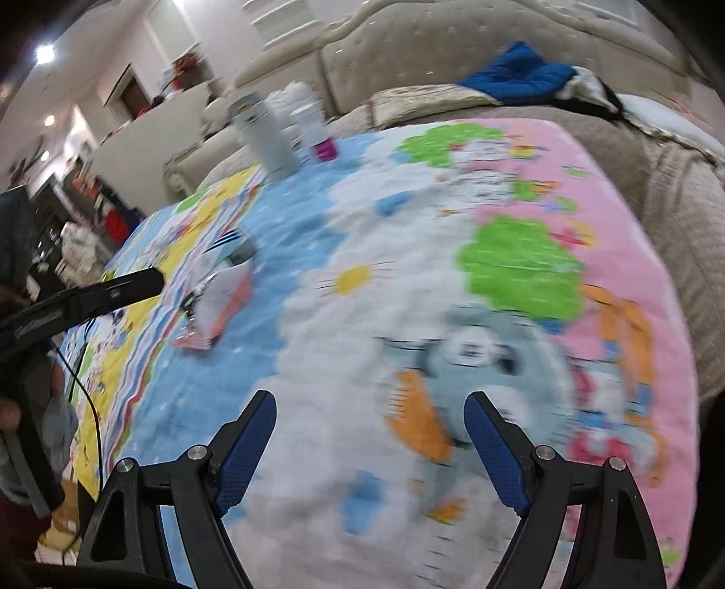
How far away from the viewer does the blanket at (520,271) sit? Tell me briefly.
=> Around 16.6 centimeters.
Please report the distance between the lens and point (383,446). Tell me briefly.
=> About 13.4 centimeters.
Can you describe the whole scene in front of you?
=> I'm looking over a table covered with a colourful cartoon-print cloth, with a crumpled packet and a couple of upright containers on it. Behind it is a large beige tufted sofa with cushions and a bright blue bundle of fabric. Part of another dark robotic arm or gripper and someone's hand show at the left edge, with a cluttered room beyond.
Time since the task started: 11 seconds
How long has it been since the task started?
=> 11 seconds
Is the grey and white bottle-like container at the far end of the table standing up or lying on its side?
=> Standing upright
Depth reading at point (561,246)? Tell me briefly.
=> Close to 16.4 centimeters.
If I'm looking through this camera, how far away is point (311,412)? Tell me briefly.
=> It's about 15.9 centimeters away.
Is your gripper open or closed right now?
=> My gripper is open, with a wide gap between its two fingers.
